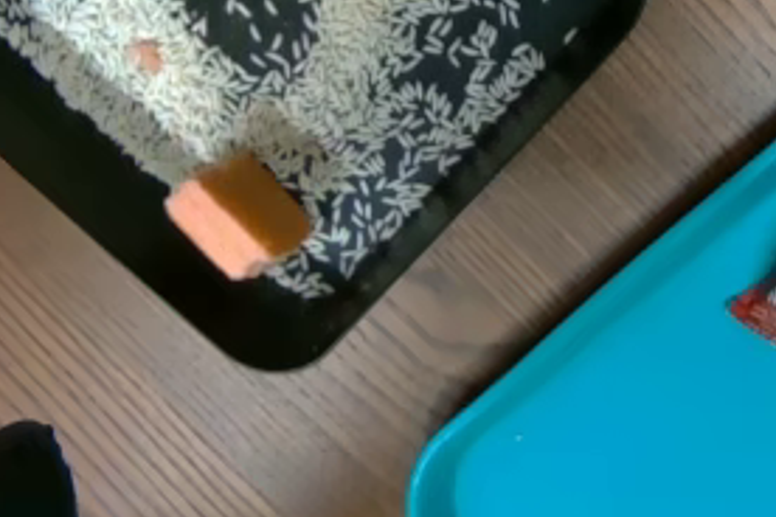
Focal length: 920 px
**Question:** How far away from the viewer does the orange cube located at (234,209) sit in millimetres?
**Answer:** about 289 mm

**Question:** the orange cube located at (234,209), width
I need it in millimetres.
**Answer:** about 36 mm

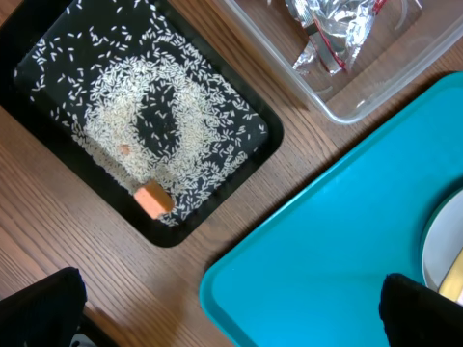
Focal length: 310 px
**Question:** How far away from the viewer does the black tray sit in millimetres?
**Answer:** about 307 mm

